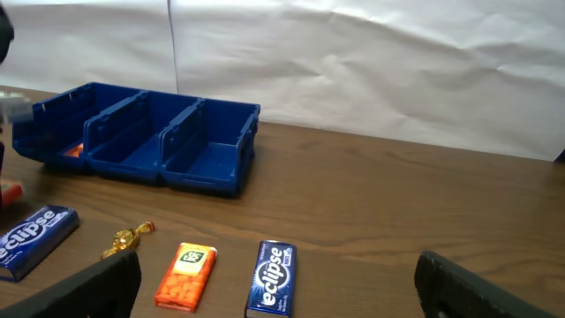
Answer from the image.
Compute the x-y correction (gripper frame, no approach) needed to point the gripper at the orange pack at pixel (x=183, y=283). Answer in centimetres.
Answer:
9.0 cm to the left, 14.5 cm down
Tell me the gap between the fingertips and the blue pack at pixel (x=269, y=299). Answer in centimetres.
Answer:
16.5 cm
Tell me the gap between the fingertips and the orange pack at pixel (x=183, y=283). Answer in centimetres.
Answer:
19.9 cm
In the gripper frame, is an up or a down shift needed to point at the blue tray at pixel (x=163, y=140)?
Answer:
down
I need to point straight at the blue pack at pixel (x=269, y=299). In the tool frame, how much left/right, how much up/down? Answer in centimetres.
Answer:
1.1 cm to the left, 14.2 cm down
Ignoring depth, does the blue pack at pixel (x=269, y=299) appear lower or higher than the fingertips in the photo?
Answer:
lower
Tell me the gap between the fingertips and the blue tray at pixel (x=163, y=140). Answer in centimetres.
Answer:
30.4 cm
